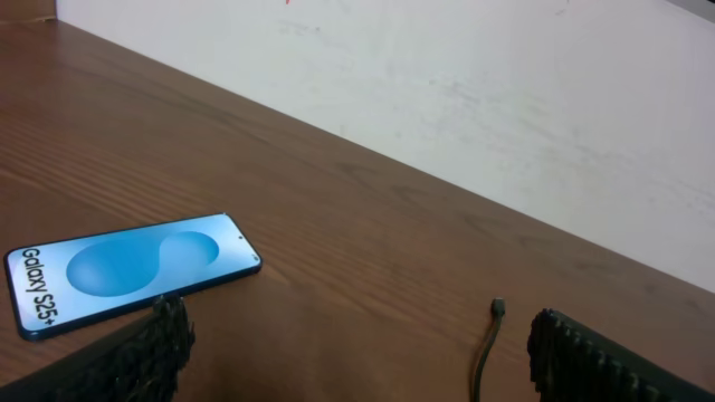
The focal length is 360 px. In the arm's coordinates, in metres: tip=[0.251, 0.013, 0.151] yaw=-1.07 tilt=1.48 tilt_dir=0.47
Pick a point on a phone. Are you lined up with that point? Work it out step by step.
Phone: pixel (83, 279)
Going straight down, the gripper lands: below the picture
Error right in the picture ≈ -0.140 m
Error up in the picture ≈ 0.114 m
Picture right, in the arm's axes = (cos(yaw), sin(yaw)) = (cos(-1.07), sin(-1.07)) = (0.480, -0.877)
Picture up, in the arm's axes = (-sin(yaw), cos(yaw)) = (0.877, 0.480)
Move = error right * picture right + error up * picture up = -0.140 * (0.480, -0.877) + 0.114 * (0.877, 0.480) = (0.033, 0.178) m
New position = tip + move = (0.251, 0.013) + (0.033, 0.178) = (0.284, 0.191) m
Distance to move = sqrt(0.033^2 + 0.178^2) = 0.181 m
Lined up (within 0.02 m)? 0.181 >= 0.02, so no
